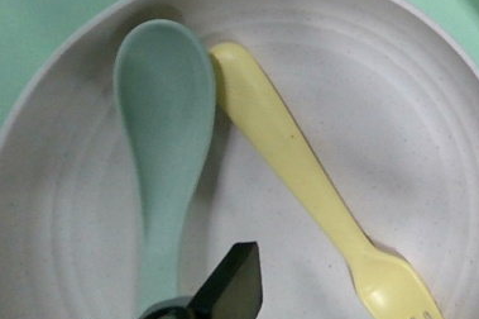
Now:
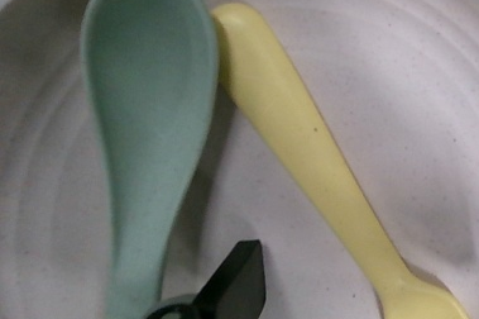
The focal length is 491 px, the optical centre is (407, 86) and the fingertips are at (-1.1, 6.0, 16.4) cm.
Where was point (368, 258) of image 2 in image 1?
[339, 236]
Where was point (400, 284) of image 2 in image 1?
[365, 255]
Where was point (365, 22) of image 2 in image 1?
[329, 51]
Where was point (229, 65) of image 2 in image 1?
[224, 90]
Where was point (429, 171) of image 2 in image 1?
[385, 165]
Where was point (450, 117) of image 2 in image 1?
[400, 121]
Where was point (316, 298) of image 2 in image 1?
[300, 268]
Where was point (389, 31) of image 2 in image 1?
[349, 56]
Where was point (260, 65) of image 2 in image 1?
[249, 89]
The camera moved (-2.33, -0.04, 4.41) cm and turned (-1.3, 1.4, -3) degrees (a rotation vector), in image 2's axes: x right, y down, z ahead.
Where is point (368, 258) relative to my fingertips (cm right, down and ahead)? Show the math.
Same point in image 1: (339, 236)
Lens distortion: small
With the camera's turn undone = (339, 236) rotated by (1.3, -1.4, 3) degrees = (320, 220)
Disparity in x = 320 - 368 = -48 px
Pixels from centre = 320 - 407 = -87 px
Depth = (focal length * move right - pixels from centre * move ahead) / disparity = (491 * (-2.33) - (-87) * 4.41) / (-48) = (-1144.03 - (-383.67)) / (-48) = -760.36 / (-48) = 15.8 cm
Right of the camera = (x - centre x) * depth / focal length = (368 - 407) * 15.8 / 491 = -1.3 cm
Down from the camera = (y - centre y) * depth / focal length = (258 - 86) * 15.8 / 491 = 5.5 cm
From the fingertips = (right, down, depth) - fingertips = (-1.3, 5.5, 15.8) - (-1.1, 6.0, 16.4) = (-0.2, -0.5, -0.6) cm
Between the fingers? yes
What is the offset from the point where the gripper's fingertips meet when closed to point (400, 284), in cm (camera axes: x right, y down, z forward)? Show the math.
Same point in image 1: (365, 255)
Lens distortion: small
With the camera's turn undone = (365, 255) rotated by (1.3, -1.4, 3) degrees = (345, 240)
Disparity in x = 345 - 400 = -55 px
Pixels from centre = 345 - 407 = -62 px
Depth = (focal length * move right - pixels from centre * move ahead) / disparity = (491 * (-2.33) - (-62) * 4.41) / (-55) = (-1144.03 - (-273.42)) / (-55) = -870.61 / (-55) = 15.8 cm
Right of the camera = (x - centre x) * depth / focal length = (400 - 407) * 15.8 / 491 = -0.2 cm
Down from the camera = (y - centre y) * depth / focal length = (284 - 86) * 15.8 / 491 = 6.4 cm
From the fingertips = (right, down, depth) - fingertips = (-0.2, 6.4, 15.8) - (-1.1, 6.0, 16.4) = (0.9, 0.4, -0.6) cm
Between the fingers? yes
